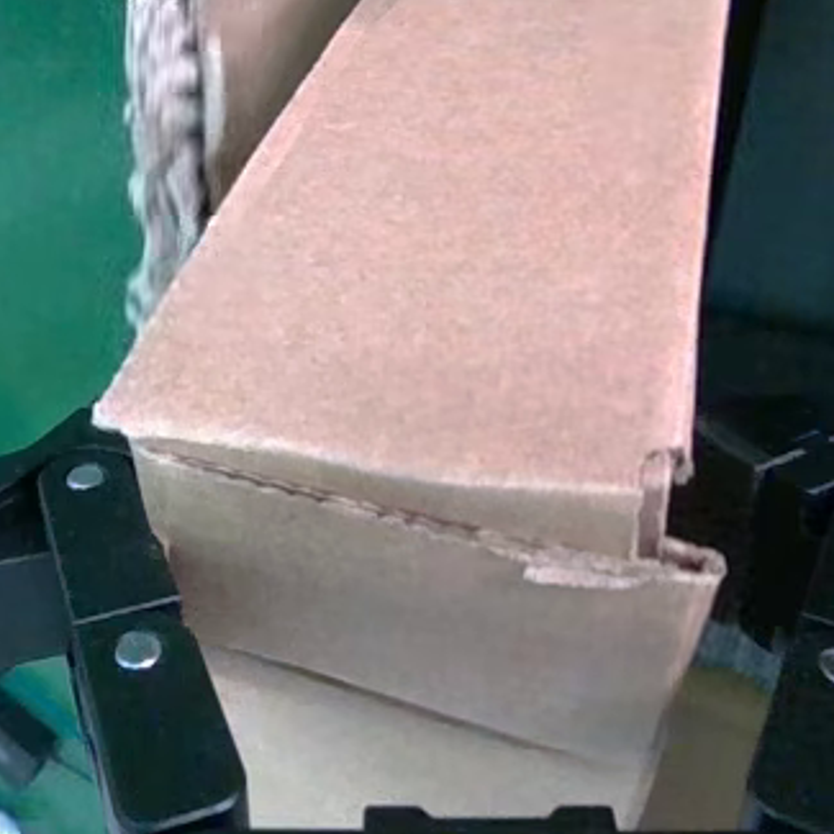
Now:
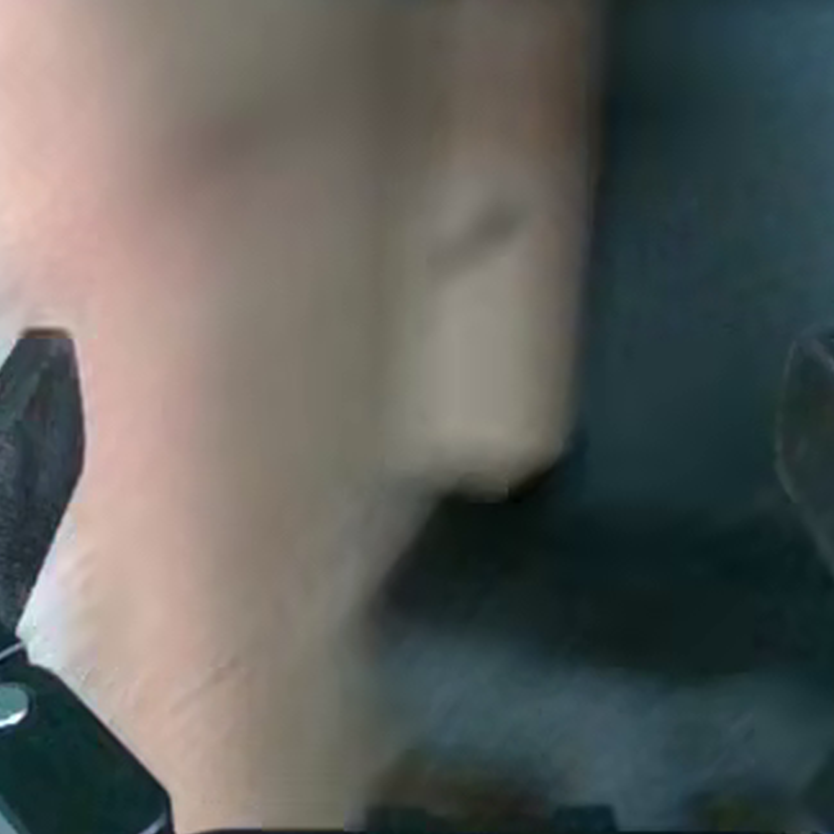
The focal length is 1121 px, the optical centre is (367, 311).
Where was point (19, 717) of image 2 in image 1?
on the gripper
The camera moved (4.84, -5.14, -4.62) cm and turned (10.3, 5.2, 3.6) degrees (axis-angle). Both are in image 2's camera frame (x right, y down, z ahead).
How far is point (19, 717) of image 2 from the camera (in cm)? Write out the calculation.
In image 1: it moves with the camera, so can't triangulate
Depth by eye ≈ 8.6 cm
